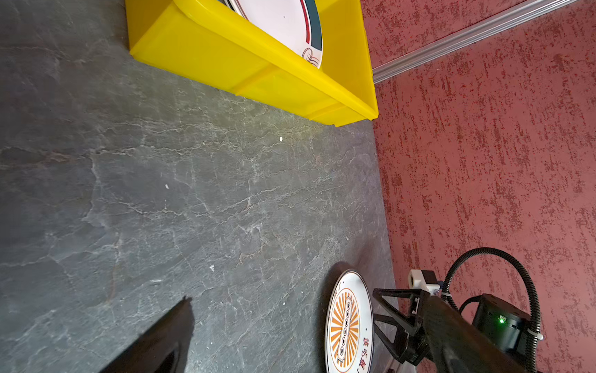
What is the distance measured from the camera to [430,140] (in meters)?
0.683

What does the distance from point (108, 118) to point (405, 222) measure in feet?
2.417

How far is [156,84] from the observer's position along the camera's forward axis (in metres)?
0.207

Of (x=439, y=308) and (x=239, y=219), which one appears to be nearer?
(x=439, y=308)

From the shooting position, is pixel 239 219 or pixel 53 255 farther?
pixel 239 219

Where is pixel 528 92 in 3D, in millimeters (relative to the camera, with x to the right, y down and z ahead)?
(578, -221, 552)

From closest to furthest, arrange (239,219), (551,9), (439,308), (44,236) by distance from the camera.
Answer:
(439,308), (44,236), (239,219), (551,9)

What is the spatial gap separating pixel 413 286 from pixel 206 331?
0.394 m

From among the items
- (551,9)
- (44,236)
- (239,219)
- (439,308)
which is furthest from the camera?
(551,9)

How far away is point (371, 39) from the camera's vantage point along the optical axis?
0.616 metres

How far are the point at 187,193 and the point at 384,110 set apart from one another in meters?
0.717

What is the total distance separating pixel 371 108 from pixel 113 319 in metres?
0.385

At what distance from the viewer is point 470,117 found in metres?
0.624

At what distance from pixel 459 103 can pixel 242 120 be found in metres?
0.654

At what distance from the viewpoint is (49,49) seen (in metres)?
0.157

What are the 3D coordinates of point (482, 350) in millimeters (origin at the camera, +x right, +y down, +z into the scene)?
(53, 44, 66)

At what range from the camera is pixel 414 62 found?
69.5cm

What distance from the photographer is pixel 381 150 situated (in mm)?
770

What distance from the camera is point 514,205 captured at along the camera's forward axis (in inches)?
22.35

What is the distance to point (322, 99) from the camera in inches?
12.00

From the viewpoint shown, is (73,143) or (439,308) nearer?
(439,308)

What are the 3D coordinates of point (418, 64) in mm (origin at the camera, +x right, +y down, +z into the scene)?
(377, -355, 702)
